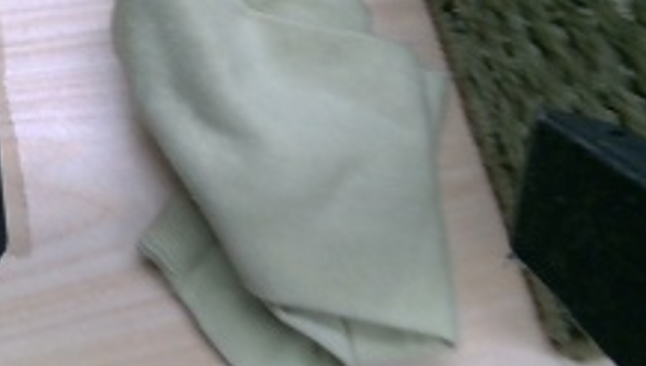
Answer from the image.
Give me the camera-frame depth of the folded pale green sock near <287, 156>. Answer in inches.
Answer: Approx. 6.8 in.
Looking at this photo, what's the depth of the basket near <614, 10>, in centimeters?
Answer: Approx. 15.8 cm.
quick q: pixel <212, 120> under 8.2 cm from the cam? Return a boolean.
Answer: False
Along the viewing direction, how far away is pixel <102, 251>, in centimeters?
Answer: Approx. 17.9 cm.
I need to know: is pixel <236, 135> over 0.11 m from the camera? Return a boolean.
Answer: True
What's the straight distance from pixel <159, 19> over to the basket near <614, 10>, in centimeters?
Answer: Approx. 11.1 cm.
